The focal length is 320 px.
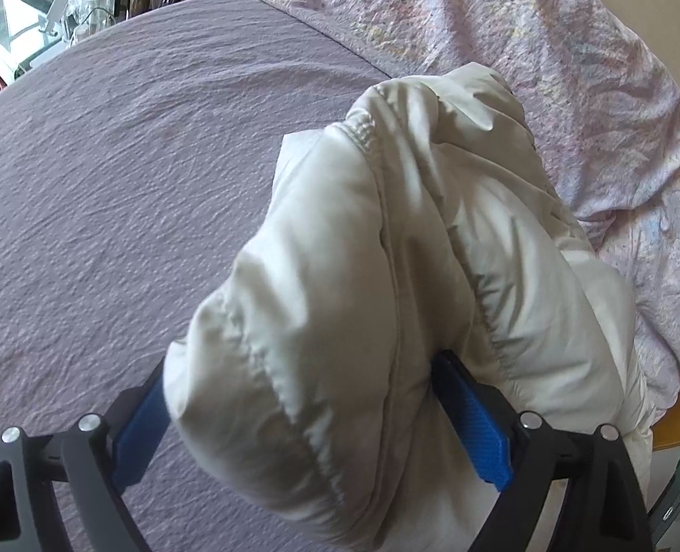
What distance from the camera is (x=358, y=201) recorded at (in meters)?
0.10

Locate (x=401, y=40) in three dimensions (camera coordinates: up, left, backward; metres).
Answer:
(0.248, -0.072, -0.268)

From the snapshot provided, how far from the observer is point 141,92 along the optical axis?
153 mm

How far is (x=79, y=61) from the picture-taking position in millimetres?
134

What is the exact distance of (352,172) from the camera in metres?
0.10

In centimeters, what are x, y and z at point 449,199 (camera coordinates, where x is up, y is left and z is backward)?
(3.1, -4.6, -12.4)

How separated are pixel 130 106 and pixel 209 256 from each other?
11.7 cm

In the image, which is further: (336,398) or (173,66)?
(173,66)

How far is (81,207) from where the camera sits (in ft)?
0.39

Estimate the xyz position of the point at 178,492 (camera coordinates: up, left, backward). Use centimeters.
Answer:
(-9.8, 6.8, -10.4)

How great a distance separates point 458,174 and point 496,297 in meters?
0.06

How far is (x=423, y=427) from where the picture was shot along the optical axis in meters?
0.12

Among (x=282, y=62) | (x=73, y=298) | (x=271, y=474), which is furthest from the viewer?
(x=282, y=62)

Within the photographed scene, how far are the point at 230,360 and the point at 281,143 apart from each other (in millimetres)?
151

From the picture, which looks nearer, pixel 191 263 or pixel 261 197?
pixel 191 263

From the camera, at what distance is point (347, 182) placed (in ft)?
0.32

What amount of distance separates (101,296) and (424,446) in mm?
160

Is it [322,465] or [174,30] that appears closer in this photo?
[322,465]

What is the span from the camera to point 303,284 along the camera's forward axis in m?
0.08

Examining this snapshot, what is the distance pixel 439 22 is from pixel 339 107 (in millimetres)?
165

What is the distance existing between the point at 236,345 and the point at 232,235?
93mm

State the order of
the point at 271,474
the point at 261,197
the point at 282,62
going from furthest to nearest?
the point at 282,62 > the point at 261,197 > the point at 271,474

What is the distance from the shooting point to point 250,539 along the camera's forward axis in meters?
0.11
